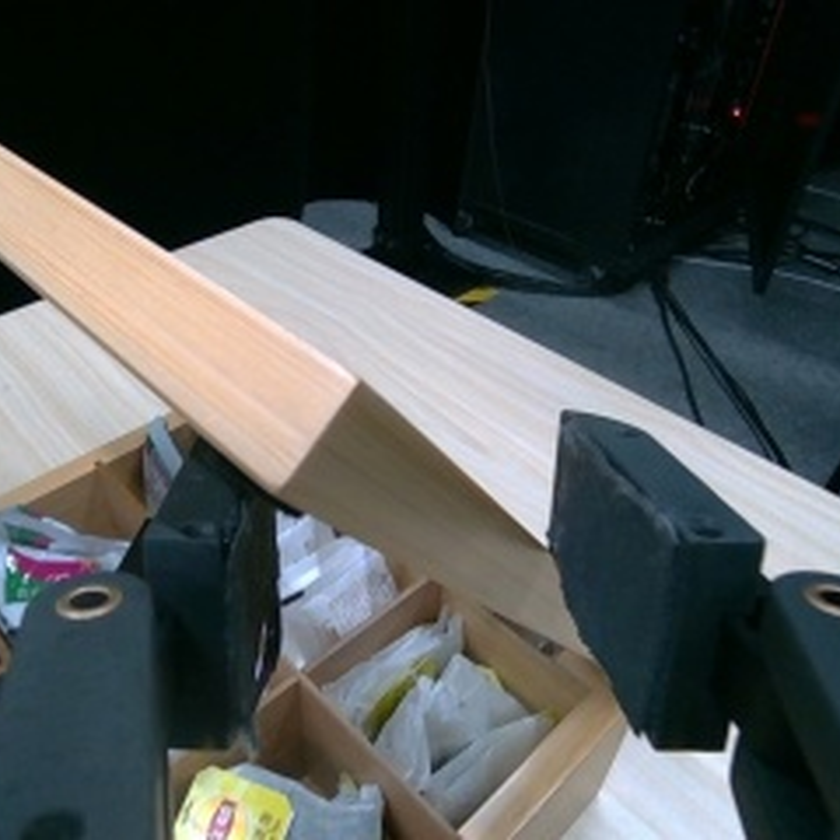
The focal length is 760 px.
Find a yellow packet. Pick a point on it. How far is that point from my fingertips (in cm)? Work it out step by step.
Where the fingertips would meet: at (408, 463), depth ≈ 11.2 cm
Yellow packet: at (250, 803), depth ≈ 22.9 cm
Forward = object depth - fingertip depth = 22.9 - 11.2 = 11.7 cm
Right of the fingertips ≈ -3.9 cm
Down from the fingertips ≈ 11.0 cm
Distance = sqrt(forward^2 + right^2 + down^2) = sqrt(11.7^2 + (-3.9)^2 + 11.0^2) = 16.5 cm
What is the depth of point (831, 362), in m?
1.591
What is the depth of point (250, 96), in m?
1.437
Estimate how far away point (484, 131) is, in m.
1.728
